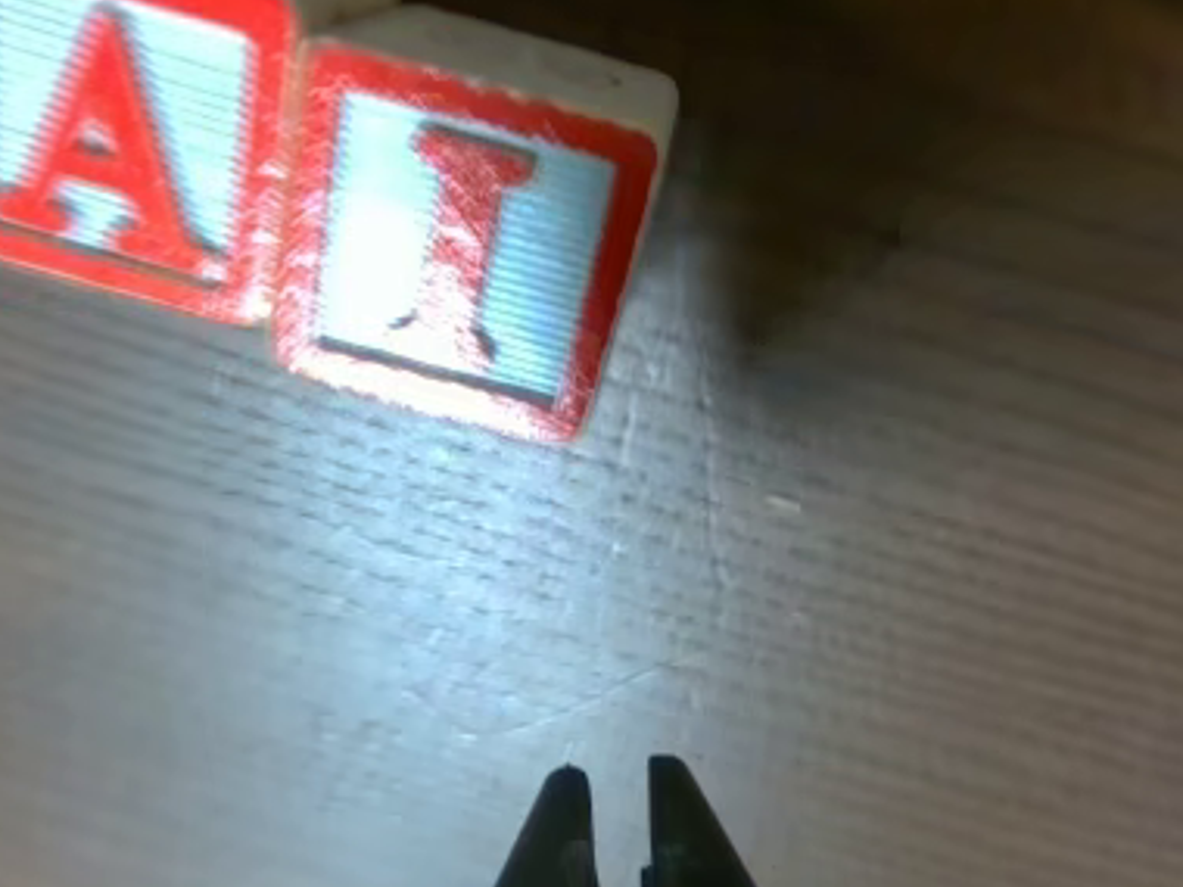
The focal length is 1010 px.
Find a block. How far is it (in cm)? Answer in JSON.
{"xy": [480, 135], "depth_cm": 7.9}
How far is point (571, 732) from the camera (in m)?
0.149
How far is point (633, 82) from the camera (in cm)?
9.2
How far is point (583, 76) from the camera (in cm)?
8.9
